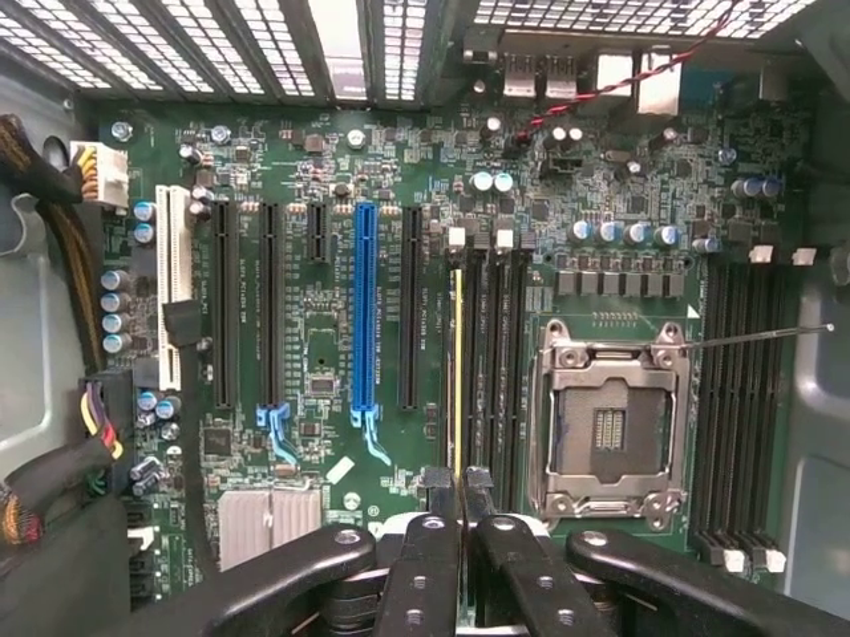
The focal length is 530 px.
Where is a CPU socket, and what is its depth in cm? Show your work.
Position in the image: (608, 425)
Edges: (602, 516), (612, 341)
Apparent size = sqrt((612 - 602)**2 + (516 - 341)**2) = 175 px
Physical size ~ 8.4 cm
Depth = focal length * physical size / apparent size = 530 * 8.4 / 175 = 25.4 cm
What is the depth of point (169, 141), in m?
0.225
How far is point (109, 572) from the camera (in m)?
0.202
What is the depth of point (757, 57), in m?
0.212
